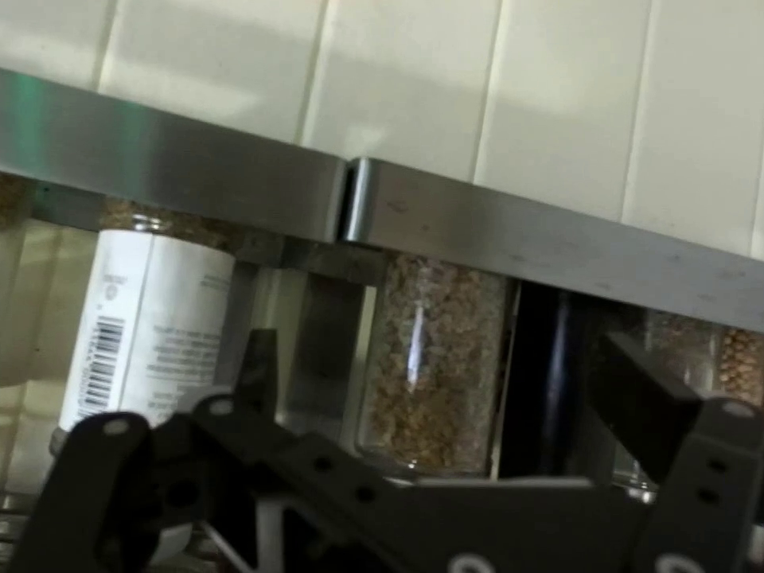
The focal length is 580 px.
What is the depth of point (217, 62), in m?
0.240
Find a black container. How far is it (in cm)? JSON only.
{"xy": [549, 390], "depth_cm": 21.2}
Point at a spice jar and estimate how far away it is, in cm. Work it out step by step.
Position in the image: (434, 367)
Edges: (420, 470), (447, 263)
Size in pixels = sqrt((447 - 420)**2 + (470 - 263)**2) = 209 px
Physical size ~ 6.1 cm
Depth = focal length * physical size / size in pixels = 580 * 6.1 / 209 = 16.9 cm
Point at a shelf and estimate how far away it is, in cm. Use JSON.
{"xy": [605, 255], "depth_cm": 18.3}
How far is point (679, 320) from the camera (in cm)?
21.3
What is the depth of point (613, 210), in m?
0.287
